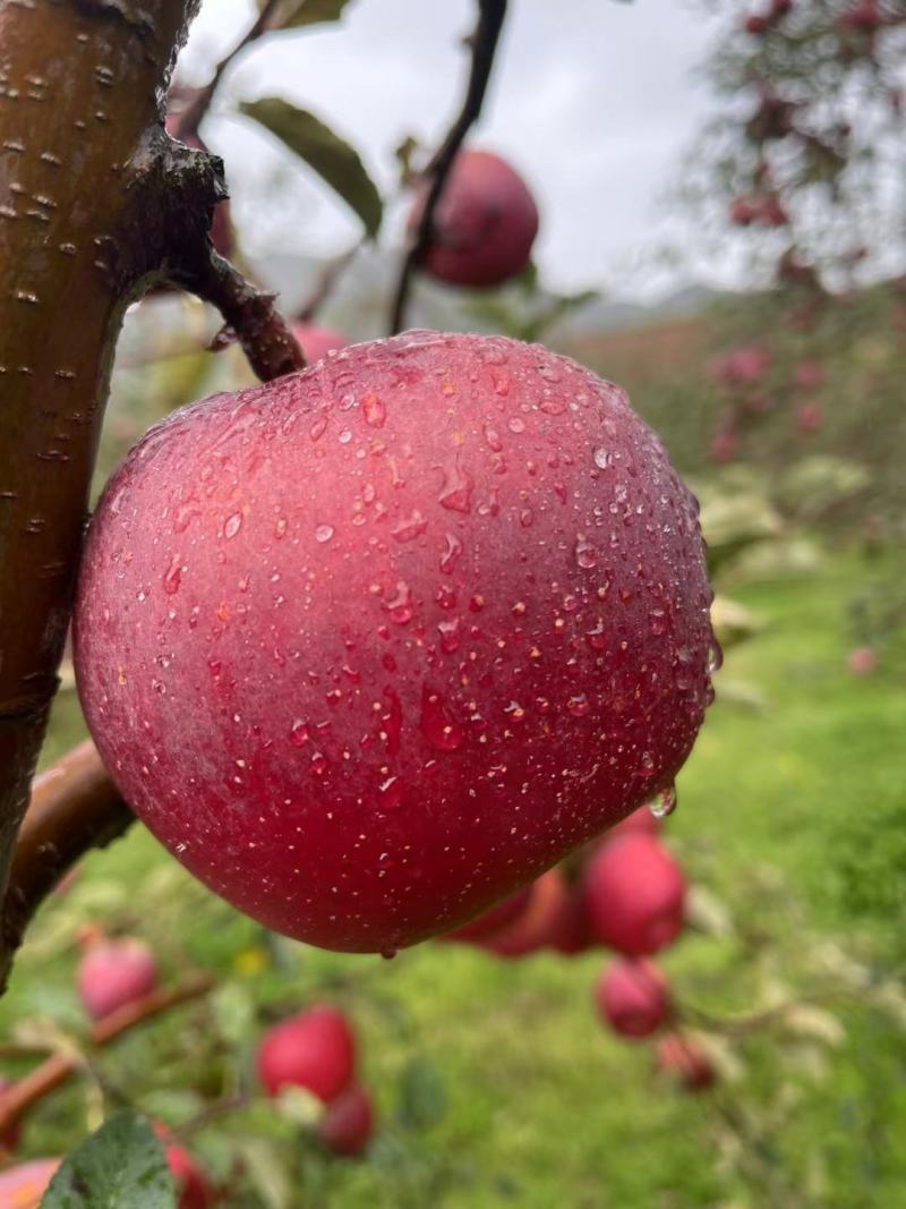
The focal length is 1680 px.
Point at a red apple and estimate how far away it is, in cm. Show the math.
Position in the image: (394, 632)
Edge pixels: (109, 768), (689, 497)
Size in the image = sqrt((689 - 109)**2 + (768 - 497)**2) = 640 px
Actual size ~ 9.2 cm
Distance = focal length * actual size / size in the image = 1680 * 9.2 / 640 = 24.1 cm
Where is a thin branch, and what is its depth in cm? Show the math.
Position in the image: (247, 316)
Edge pixels: (201, 263), (292, 371)
Size in the image = sqrt((292 - 201)**2 + (371 - 263)**2) = 141 px
Actual size ~ 2.1 cm
Distance = focal length * actual size / size in the image = 1680 * 2.1 / 141 = 25.0 cm
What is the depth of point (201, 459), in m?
0.245
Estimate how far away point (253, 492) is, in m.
0.240
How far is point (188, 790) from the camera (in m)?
0.243
